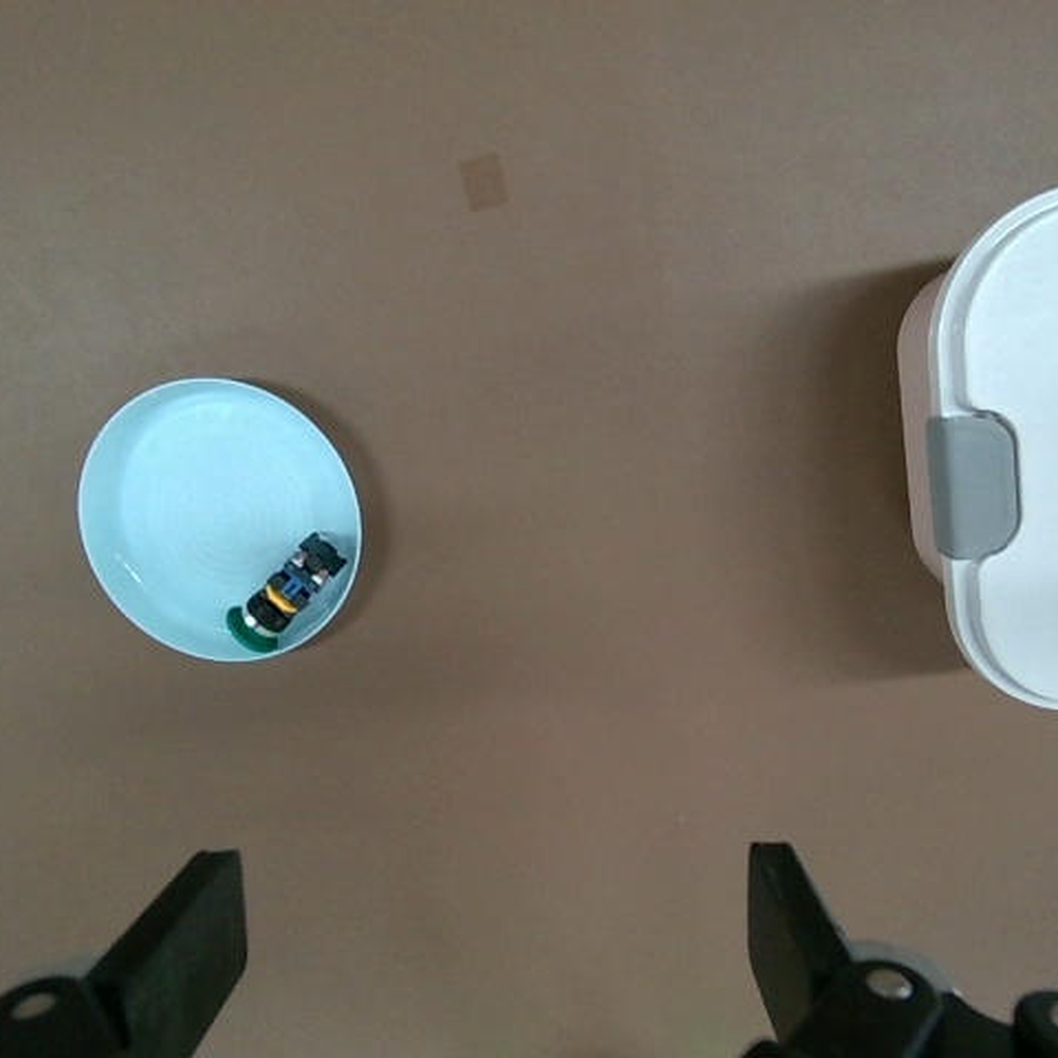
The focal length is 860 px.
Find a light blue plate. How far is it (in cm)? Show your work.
Pixel: (208, 479)
Opposite edges: (115, 416), (324, 624)
Size in the image = sqrt((324 - 115)^2 + (624 - 416)^2) = 295 px
Actual size: about 18.8 cm
Depth = focal length * actual size / size in the image = 860 * 18.8 / 295 = 54.8 cm
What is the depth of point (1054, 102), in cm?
48.1
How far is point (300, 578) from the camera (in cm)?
53.1
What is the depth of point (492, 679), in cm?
58.0
